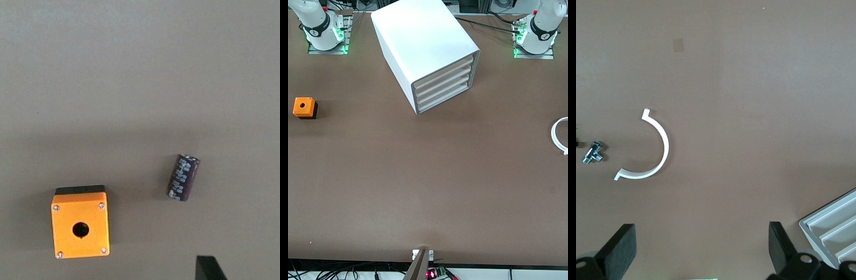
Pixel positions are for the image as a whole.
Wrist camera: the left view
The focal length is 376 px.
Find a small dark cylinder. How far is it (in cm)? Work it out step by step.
Pixel: (182, 175)
Edges: (175, 199), (190, 155)
Size in the image = sqrt((190 - 175)^2 + (199 - 155)^2) = 46 px
Physical size: about 6.6 cm
Depth = focal length * physical size / size in the image = 376 * 6.6 / 46 = 53.9 cm
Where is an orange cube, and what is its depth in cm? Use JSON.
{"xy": [80, 225], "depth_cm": 50.3}
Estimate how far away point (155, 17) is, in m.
0.505
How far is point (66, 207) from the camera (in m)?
0.488
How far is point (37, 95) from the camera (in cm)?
51.6
